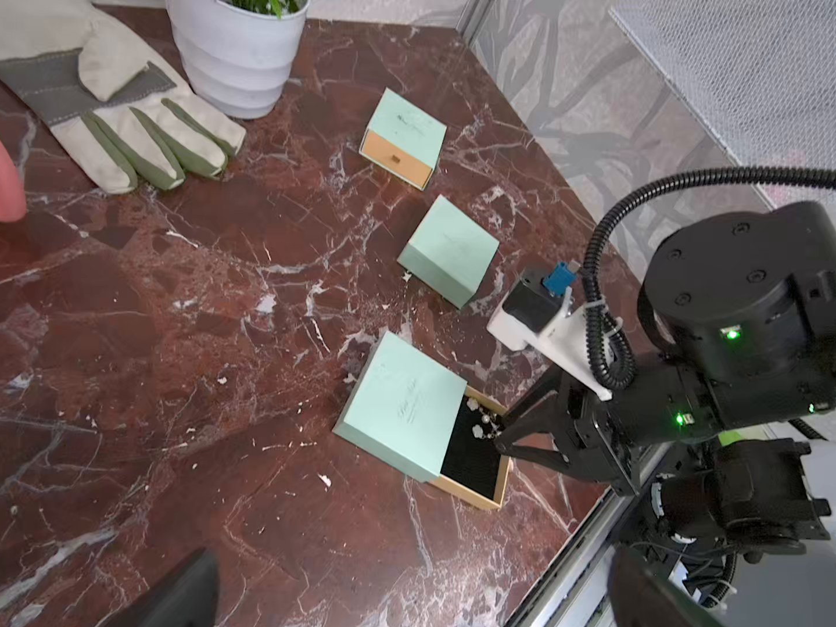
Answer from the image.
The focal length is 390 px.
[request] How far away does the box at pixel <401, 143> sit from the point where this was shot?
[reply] 47.8 centimetres
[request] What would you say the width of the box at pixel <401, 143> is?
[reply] 9.2 centimetres
